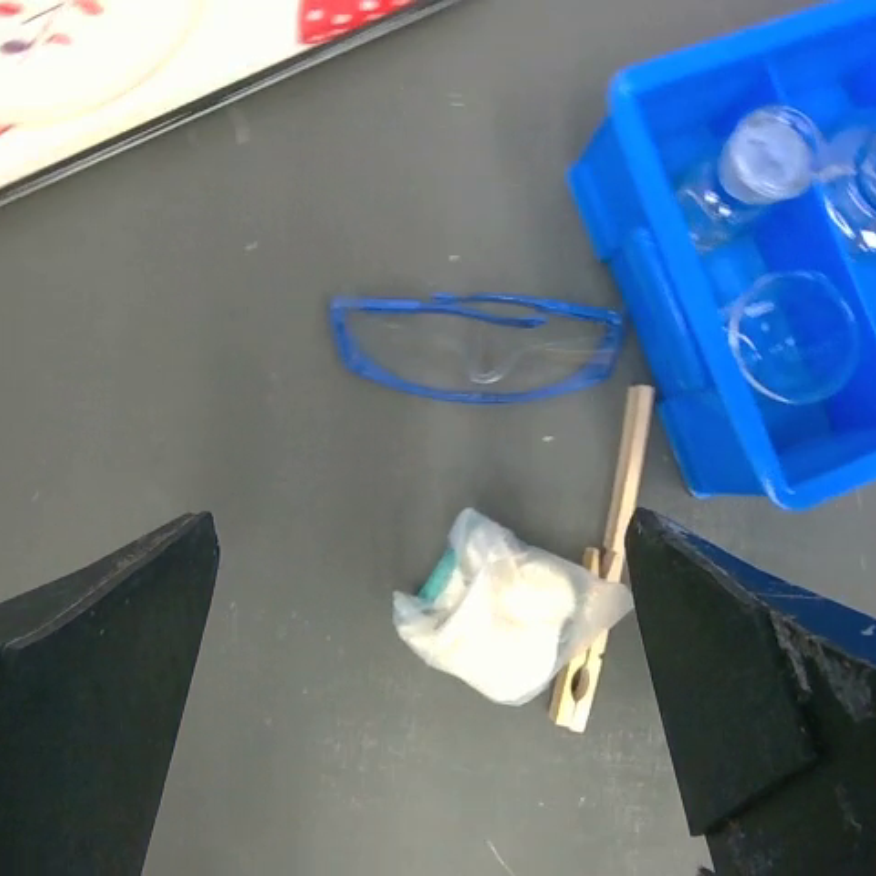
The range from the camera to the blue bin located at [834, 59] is 0.349 meters.
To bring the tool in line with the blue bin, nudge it right.
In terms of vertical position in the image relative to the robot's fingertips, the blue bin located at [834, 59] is further up.
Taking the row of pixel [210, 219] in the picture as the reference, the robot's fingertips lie below it.
